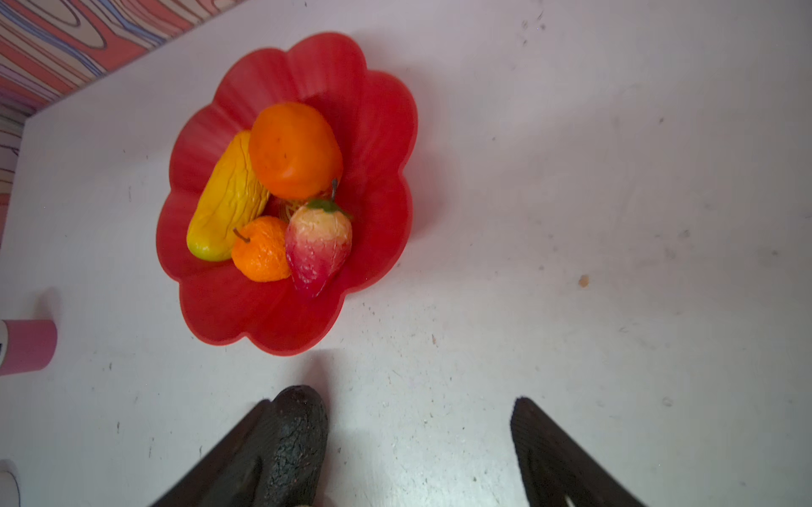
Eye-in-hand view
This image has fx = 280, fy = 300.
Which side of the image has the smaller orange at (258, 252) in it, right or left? left
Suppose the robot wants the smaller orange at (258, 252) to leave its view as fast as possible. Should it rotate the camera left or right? right
